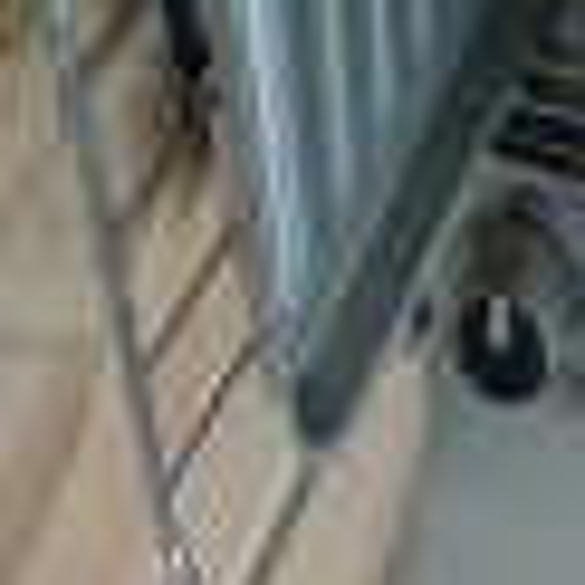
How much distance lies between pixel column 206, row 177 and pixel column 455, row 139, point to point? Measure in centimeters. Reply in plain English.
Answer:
I get 13.9 cm.
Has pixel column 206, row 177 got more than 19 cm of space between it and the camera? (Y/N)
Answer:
Y.
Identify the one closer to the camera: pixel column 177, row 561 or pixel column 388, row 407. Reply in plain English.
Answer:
Pixel column 177, row 561 is nearer the lens.
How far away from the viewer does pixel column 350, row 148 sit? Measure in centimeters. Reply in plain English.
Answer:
It's about 27.0 cm away.
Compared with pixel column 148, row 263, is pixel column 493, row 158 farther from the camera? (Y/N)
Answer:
N.
